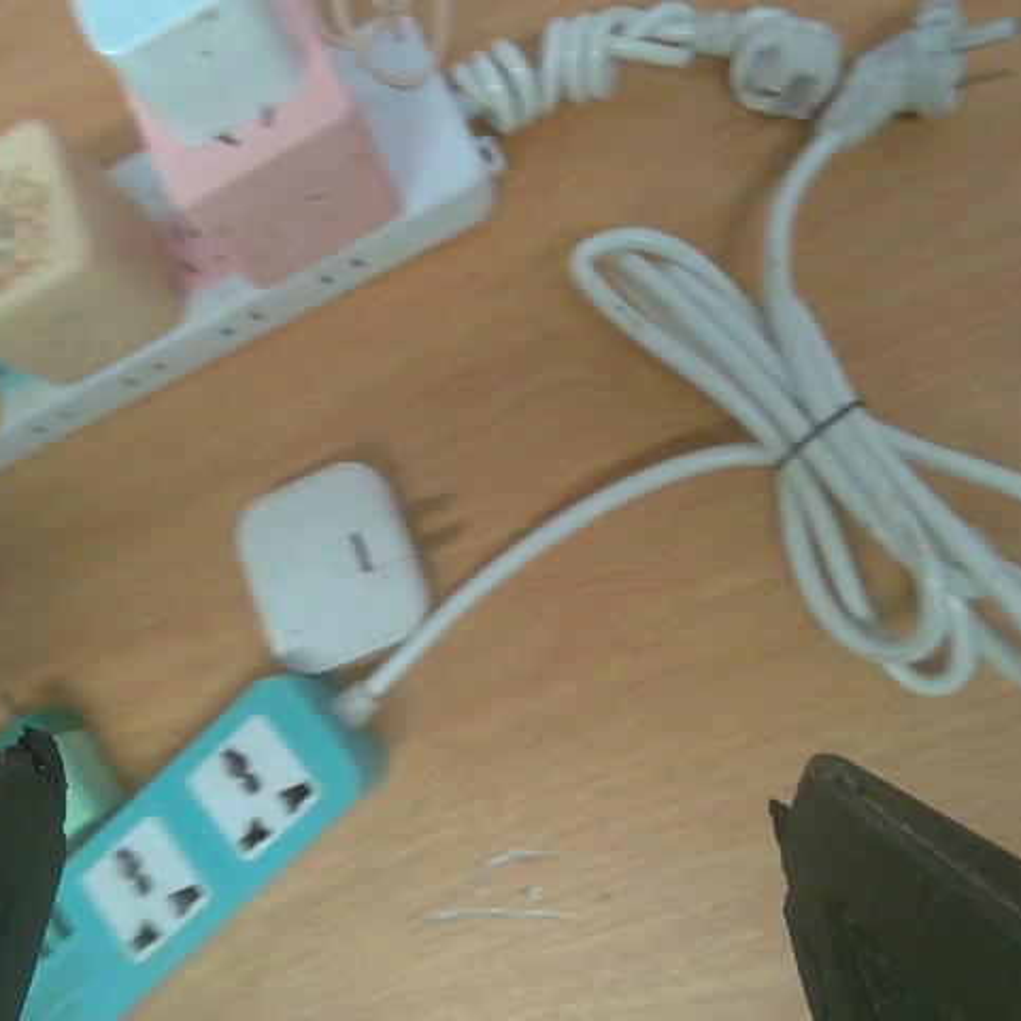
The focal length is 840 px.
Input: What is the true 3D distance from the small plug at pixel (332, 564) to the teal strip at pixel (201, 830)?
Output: 3.7 in
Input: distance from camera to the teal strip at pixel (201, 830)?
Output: 10.5 in
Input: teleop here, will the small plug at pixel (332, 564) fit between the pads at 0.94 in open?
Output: No
